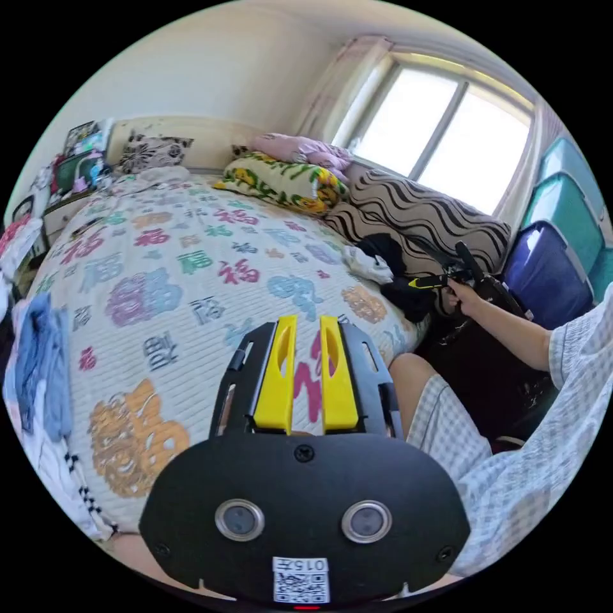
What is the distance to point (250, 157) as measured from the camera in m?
1.137

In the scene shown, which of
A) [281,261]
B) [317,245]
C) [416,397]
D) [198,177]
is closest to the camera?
[416,397]

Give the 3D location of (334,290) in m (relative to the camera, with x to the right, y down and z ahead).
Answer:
(0.092, -0.079, 0.634)

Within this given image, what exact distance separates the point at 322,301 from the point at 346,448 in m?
0.521

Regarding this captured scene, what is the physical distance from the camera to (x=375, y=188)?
40.65 inches

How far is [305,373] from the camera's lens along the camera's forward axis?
1.221 feet

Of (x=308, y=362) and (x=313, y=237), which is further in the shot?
(x=313, y=237)

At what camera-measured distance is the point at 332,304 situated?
0.574 meters

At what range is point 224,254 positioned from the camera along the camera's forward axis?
0.544m

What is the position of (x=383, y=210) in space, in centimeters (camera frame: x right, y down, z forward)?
(49.8, -68.3, 102.3)

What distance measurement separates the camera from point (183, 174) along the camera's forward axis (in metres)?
0.997

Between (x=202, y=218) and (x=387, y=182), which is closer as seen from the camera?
(x=202, y=218)

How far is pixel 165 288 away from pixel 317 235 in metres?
0.859

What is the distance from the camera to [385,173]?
1021 millimetres

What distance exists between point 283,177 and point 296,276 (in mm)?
960

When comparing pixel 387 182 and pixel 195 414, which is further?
pixel 387 182

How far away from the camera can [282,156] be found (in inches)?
41.80

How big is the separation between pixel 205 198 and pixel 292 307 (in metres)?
0.971

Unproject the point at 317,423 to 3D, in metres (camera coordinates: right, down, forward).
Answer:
(0.017, 0.212, 0.309)

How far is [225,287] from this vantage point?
0.450m

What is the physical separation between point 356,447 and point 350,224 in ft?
4.352

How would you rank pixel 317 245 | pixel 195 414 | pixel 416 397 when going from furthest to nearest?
pixel 317 245, pixel 416 397, pixel 195 414

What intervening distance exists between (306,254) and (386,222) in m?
0.689
